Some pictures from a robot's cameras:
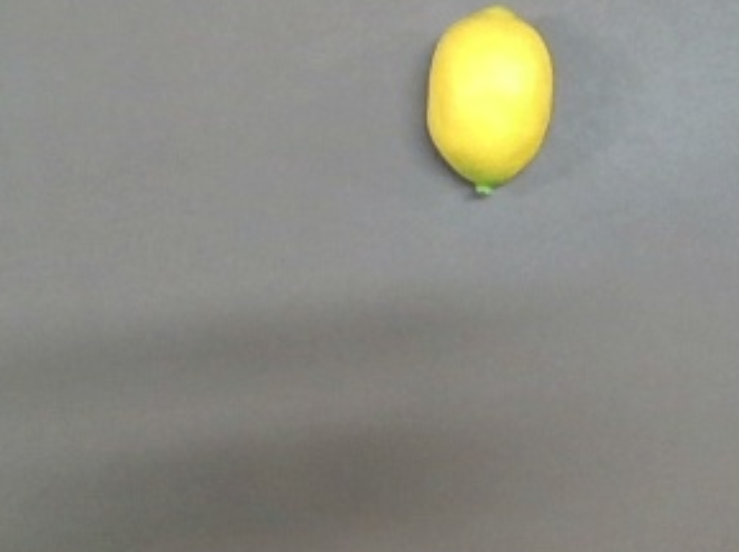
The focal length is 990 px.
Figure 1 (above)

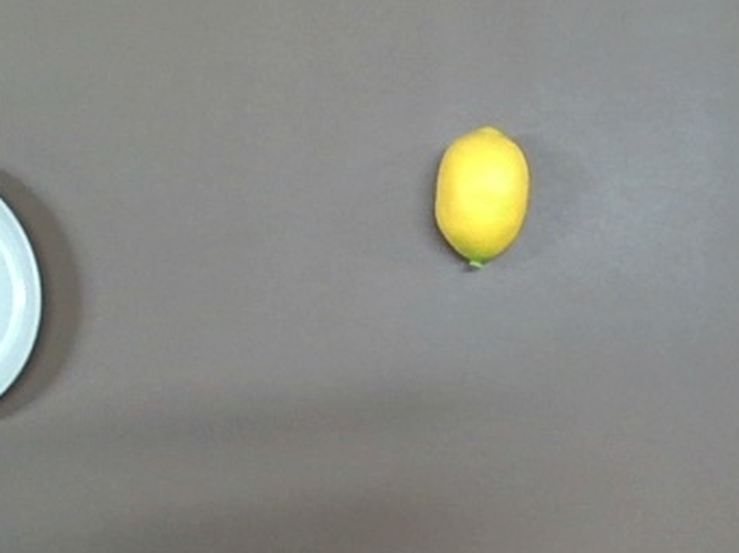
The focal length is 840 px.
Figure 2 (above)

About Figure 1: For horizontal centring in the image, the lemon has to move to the left.
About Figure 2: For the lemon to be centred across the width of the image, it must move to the left.
